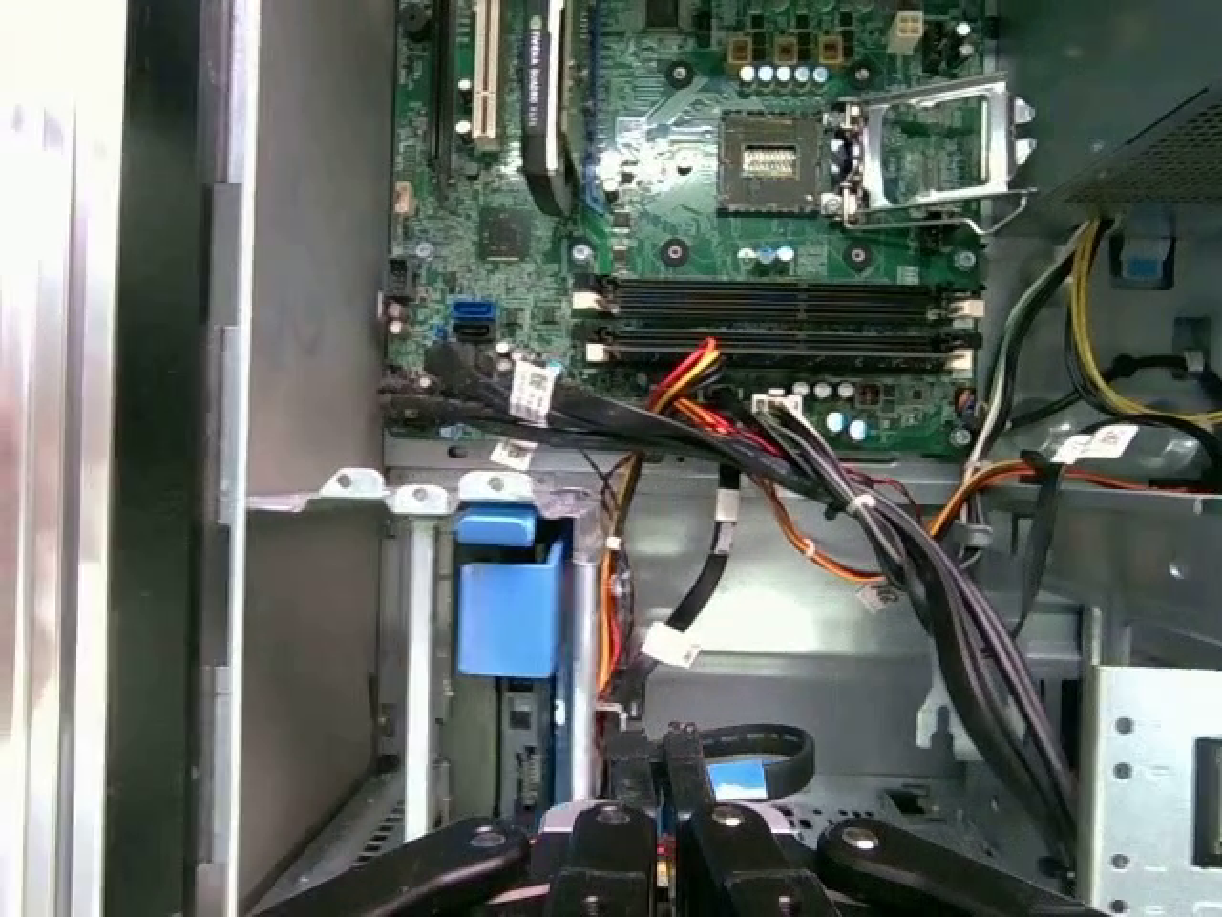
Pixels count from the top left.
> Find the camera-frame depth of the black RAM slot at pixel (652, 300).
The depth is 306 millimetres.
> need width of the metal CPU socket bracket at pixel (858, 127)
I'd say 72 millimetres.
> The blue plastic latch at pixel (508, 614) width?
roughly 23 millimetres
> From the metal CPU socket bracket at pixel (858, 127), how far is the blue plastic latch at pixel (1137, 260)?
I get 130 millimetres.
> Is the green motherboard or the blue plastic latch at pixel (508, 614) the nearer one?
The closer one is the blue plastic latch.
